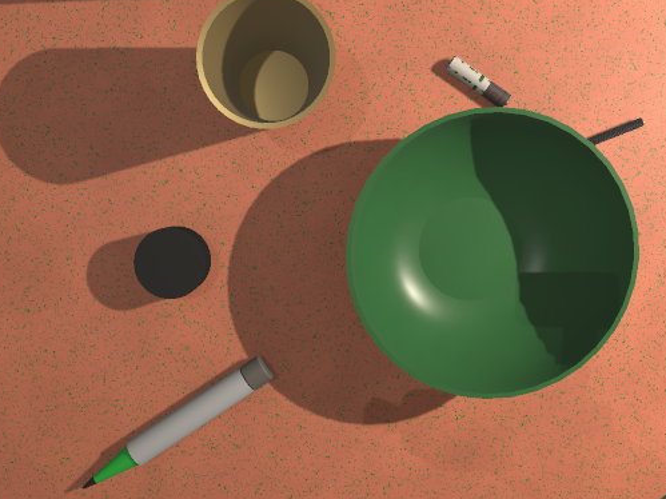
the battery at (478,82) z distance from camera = 45.0 cm
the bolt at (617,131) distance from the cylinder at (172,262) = 29.4 cm
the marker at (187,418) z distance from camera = 45.0 cm
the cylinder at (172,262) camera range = 43.5 cm
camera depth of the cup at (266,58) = 45.0 cm
